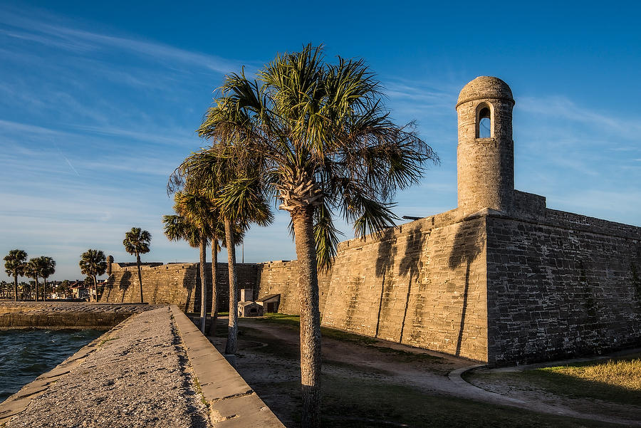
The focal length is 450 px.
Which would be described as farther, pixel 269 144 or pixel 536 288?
pixel 536 288

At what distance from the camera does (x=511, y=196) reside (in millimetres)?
16875

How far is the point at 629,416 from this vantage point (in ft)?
29.6

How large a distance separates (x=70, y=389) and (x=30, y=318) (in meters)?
34.9

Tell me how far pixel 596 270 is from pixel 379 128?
623 inches

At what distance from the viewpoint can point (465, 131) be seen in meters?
17.3

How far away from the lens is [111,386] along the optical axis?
769cm

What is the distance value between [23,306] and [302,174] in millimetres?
43781

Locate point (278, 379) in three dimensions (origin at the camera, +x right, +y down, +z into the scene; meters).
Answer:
(-1.09, 4.26, 11.62)

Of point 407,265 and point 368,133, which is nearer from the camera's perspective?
point 368,133

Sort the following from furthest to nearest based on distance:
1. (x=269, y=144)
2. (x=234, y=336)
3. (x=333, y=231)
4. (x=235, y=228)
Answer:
(x=235, y=228), (x=234, y=336), (x=333, y=231), (x=269, y=144)

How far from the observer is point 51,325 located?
118ft

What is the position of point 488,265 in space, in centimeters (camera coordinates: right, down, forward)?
(585, 178, 1566)

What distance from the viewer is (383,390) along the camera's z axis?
10586mm

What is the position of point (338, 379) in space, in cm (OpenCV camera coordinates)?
(48, 435, 1188)

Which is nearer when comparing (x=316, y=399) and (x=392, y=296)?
(x=316, y=399)

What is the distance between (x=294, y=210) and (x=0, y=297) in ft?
282

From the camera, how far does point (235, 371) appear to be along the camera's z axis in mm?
7414

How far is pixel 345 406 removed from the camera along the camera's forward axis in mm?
9000

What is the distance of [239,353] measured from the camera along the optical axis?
15805 mm

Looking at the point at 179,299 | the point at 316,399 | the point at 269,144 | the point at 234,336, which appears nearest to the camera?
the point at 316,399

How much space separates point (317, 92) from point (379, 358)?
35.7 feet

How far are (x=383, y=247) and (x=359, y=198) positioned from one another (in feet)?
46.2
